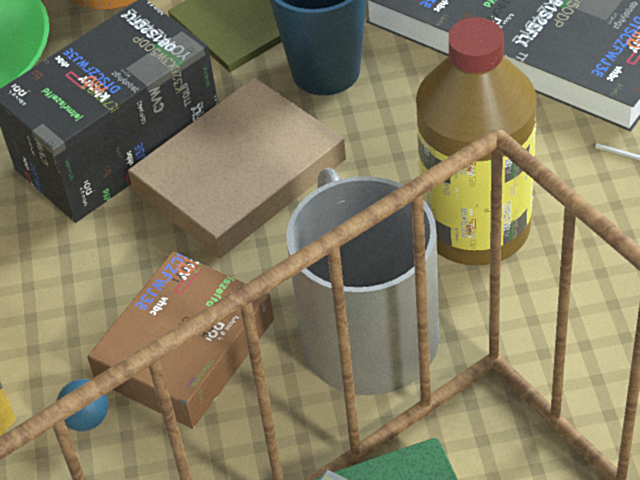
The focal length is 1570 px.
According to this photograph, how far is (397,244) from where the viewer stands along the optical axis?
908 mm

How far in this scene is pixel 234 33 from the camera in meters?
1.088

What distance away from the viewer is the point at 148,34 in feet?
3.282

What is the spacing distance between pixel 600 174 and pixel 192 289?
0.884 feet

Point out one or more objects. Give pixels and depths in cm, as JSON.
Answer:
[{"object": "tile", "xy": [230, 28], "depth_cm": 109.1}, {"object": "mug", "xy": [363, 265], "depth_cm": 93.2}]

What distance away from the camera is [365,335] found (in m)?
0.854

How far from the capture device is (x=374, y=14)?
1086 millimetres

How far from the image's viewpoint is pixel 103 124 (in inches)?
37.91

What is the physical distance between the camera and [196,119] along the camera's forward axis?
3.361 ft

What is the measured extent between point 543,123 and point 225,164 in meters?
0.209

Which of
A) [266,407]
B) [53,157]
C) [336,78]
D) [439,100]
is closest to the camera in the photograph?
[266,407]

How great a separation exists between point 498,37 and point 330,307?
172 millimetres

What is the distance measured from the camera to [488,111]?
2.831 feet

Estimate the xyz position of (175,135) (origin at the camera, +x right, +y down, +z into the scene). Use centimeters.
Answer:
(-9.3, -6.7, 101.1)

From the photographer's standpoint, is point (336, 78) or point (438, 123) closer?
point (438, 123)

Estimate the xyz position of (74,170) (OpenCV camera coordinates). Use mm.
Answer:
(-151, -43, 968)

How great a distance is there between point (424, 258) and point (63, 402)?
20.2cm

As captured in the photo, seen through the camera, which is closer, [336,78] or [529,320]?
[529,320]
